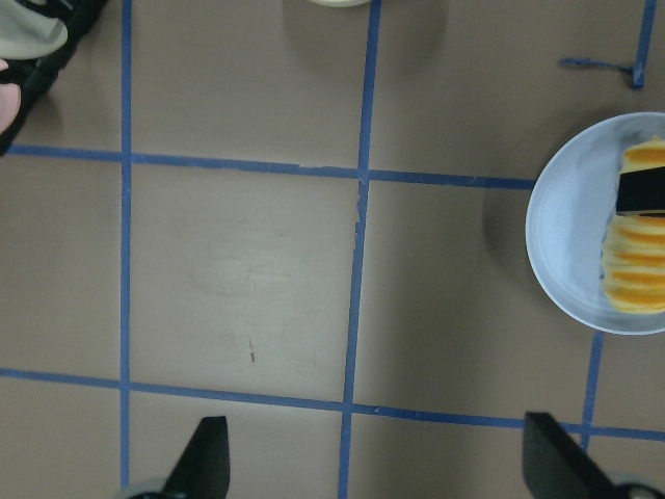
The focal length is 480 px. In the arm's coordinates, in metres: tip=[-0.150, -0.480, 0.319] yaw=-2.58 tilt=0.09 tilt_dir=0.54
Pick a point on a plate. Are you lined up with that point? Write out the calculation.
Plate: pixel (574, 197)
Where the gripper would land: (378, 274)
Offset right in the image ≈ 0.186 m
Offset up in the image ≈ 0.076 m
Image right, in the arm's axes = (cos(yaw), sin(yaw)) = (cos(-2.58), sin(-2.58)) = (-0.846, -0.533)
Image up, in the arm's axes = (-sin(yaw), cos(yaw)) = (0.533, -0.846)
Move = offset right × image right + offset up × image up = 0.186 × (-0.846, -0.533) + 0.076 × (0.533, -0.846) = (-0.117, -0.163) m
Goal = tip + move = (-0.150, -0.480) + (-0.117, -0.163) = (-0.267, -0.643) m
Distance to move = √((-0.117)² + (-0.163)²) = 0.201 m
Lined up (within 0.02 m)? 0.201 ≥ 0.02, so no
